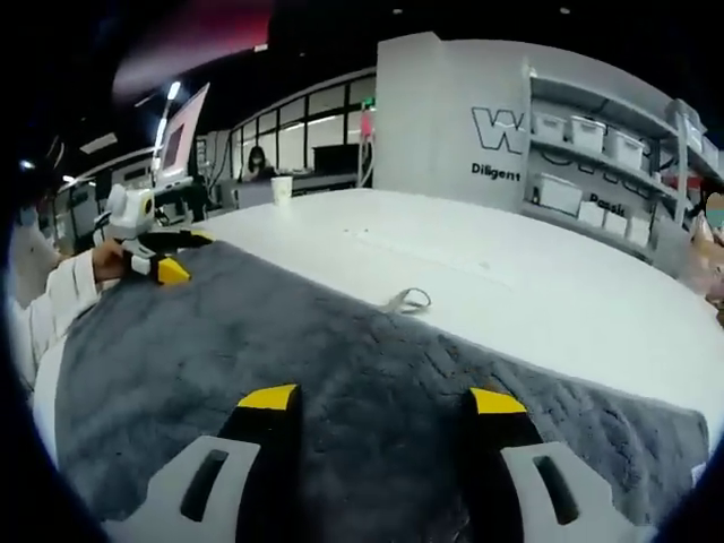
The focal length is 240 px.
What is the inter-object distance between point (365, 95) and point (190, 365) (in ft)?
13.086

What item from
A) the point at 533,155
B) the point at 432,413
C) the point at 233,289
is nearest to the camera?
the point at 432,413

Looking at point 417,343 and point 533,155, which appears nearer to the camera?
point 417,343

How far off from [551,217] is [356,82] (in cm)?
339.3

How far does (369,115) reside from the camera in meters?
2.251

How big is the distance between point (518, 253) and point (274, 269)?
0.363 metres

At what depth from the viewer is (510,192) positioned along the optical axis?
6.569 feet

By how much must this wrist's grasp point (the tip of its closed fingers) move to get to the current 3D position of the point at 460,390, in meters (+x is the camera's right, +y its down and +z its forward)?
(0.039, 0.008, -0.006)

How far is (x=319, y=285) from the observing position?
0.228 m

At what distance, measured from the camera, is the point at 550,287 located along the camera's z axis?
0.241 m

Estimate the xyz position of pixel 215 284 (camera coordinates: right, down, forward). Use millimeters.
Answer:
(-175, 3, 221)

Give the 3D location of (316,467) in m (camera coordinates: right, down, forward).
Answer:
(-0.026, 0.083, 0.081)

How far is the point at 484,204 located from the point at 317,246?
236.3 centimetres

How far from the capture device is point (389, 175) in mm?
2587

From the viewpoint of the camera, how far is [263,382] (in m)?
0.122

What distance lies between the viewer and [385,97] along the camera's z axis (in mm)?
2167

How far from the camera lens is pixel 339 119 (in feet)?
10.794

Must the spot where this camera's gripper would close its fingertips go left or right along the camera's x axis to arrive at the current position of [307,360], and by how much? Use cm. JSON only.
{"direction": "left", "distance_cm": 5.4}

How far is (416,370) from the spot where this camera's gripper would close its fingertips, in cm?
1.7

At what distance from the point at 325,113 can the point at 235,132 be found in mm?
3894

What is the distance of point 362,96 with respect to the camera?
288.9 cm

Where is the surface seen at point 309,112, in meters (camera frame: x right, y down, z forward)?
(-1.228, -3.172, 3.552)

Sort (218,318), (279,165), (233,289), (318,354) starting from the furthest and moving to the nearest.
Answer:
1. (279,165)
2. (233,289)
3. (218,318)
4. (318,354)

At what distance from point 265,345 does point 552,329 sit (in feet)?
0.780

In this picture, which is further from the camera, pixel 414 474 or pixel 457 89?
pixel 457 89

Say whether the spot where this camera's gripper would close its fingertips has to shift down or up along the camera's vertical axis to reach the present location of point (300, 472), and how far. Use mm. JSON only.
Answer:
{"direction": "down", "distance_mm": 30}

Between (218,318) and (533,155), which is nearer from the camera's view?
(218,318)
